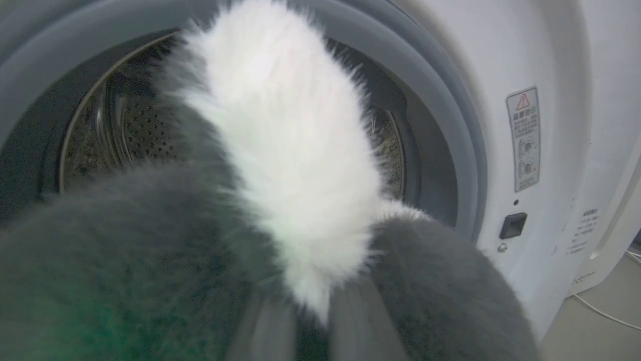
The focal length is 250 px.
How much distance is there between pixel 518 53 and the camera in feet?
0.49

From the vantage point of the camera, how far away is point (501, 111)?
0.16 meters

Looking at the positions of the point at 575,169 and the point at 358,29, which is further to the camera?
the point at 575,169

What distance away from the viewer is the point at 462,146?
160 millimetres

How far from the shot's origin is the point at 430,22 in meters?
0.13

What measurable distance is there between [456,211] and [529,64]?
4.24 inches

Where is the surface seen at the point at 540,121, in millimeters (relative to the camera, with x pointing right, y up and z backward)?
(161, 38, -171)

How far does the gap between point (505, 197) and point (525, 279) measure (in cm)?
9.3

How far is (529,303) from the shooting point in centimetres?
23.0

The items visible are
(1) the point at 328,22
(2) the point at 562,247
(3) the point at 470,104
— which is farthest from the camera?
(2) the point at 562,247

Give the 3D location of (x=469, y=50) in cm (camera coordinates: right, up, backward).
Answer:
(8.9, 7.2, -14.0)

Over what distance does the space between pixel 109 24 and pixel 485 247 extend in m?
0.29

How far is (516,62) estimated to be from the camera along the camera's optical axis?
150 mm

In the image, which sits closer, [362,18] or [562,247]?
[362,18]

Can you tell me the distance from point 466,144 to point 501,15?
7.7 cm

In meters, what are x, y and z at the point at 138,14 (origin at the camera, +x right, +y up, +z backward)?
(-0.074, 0.067, -0.099)

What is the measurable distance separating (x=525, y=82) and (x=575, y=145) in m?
0.07

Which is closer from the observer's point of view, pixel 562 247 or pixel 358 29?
pixel 358 29

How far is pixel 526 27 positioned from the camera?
14.1 cm

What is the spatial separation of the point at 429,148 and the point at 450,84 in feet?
0.14

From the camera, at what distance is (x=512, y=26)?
14.0 cm

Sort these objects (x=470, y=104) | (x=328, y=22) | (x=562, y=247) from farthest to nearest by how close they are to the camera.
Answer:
(x=562, y=247), (x=470, y=104), (x=328, y=22)

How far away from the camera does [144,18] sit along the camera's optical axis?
10.0 cm
